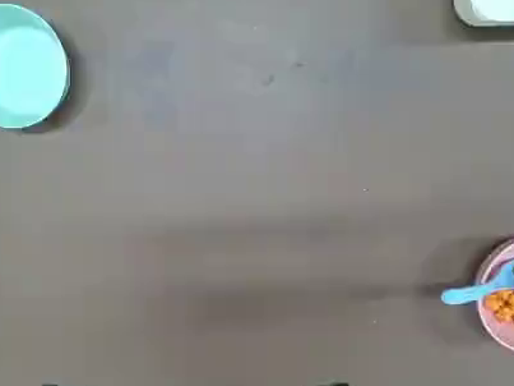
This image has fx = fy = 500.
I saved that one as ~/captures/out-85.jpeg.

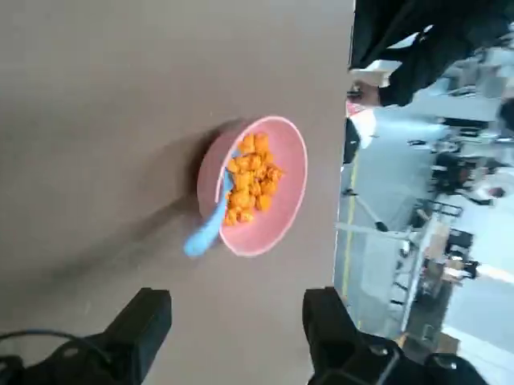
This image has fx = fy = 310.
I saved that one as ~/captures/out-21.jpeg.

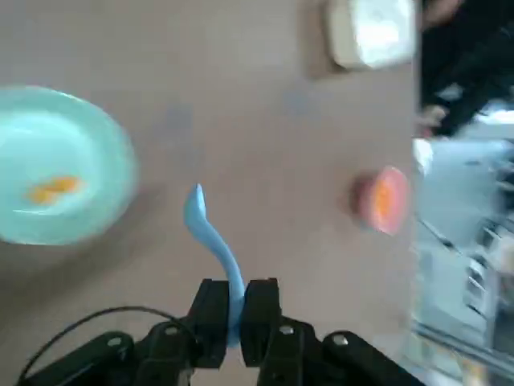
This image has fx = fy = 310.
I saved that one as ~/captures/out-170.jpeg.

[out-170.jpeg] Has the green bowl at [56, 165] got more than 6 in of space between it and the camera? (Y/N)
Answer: Y.
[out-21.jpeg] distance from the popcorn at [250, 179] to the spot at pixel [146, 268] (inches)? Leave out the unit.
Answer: 5.4
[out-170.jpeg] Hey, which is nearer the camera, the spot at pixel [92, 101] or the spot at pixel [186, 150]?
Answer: spot at pixel [92, 101]
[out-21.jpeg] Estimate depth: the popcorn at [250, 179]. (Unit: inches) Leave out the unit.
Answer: 13.2
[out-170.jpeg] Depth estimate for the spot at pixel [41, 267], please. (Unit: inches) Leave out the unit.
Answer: 11.2
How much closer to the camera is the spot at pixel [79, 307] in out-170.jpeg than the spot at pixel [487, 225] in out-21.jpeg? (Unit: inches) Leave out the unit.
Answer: 232.6
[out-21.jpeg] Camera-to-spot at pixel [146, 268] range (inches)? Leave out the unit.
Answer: 11.0
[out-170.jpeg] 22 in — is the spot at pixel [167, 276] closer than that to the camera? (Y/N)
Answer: Y.
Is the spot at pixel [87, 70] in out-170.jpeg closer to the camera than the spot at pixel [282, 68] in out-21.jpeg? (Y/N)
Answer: Y.
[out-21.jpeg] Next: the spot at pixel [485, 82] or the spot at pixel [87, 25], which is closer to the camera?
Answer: spot at pixel [87, 25]
